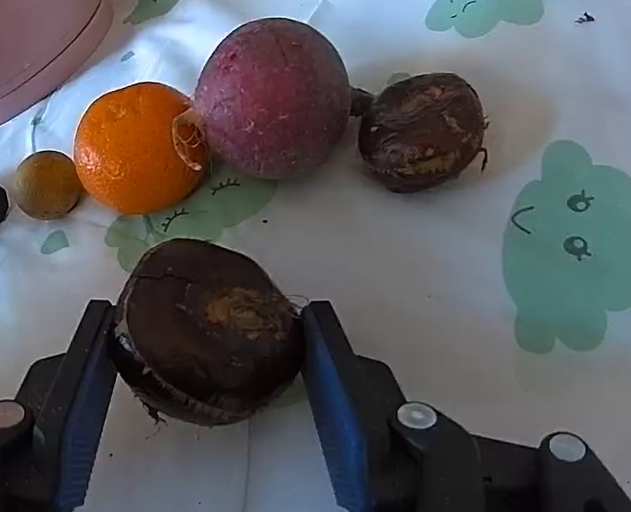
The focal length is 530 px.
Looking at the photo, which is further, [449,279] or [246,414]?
[449,279]

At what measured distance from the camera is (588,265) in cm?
12.7

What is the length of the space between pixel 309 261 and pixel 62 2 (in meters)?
0.20

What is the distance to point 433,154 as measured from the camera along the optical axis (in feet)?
0.46

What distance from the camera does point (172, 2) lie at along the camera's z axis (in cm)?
24.7

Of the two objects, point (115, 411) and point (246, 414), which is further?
point (115, 411)

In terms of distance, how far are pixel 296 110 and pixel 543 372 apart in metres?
0.09

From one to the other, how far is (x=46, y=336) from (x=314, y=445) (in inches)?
3.71

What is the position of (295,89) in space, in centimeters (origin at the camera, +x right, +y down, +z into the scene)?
(-0.5, -4.5, 13.6)

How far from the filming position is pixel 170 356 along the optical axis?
0.10 meters

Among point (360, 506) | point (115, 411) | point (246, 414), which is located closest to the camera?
point (360, 506)

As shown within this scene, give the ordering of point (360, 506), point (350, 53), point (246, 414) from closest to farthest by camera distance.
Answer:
1. point (360, 506)
2. point (246, 414)
3. point (350, 53)

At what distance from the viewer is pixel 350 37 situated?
0.20 metres

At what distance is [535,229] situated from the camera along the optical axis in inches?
5.39

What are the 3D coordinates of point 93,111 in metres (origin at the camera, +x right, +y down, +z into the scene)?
(-0.073, -0.048, 0.158)

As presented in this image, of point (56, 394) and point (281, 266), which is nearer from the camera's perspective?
point (56, 394)

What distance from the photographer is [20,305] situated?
16.1 centimetres

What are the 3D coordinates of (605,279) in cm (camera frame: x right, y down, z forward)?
(7.7, 0.9, 12.3)

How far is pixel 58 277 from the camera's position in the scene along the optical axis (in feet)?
0.54

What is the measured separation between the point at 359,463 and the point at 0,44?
249 millimetres

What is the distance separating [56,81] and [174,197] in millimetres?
137

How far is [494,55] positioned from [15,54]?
223 millimetres

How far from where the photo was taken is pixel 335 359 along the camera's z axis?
0.321 feet
